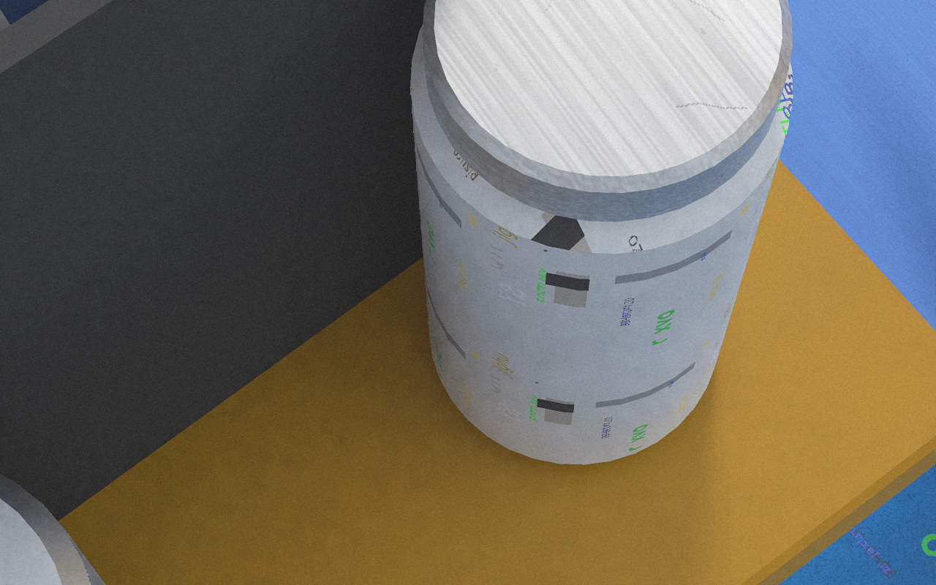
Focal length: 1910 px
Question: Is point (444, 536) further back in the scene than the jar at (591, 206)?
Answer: Yep.

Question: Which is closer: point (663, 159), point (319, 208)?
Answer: point (663, 159)

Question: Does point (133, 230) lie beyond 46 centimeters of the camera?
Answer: Nope.

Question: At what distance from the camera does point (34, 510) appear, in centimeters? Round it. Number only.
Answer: 32

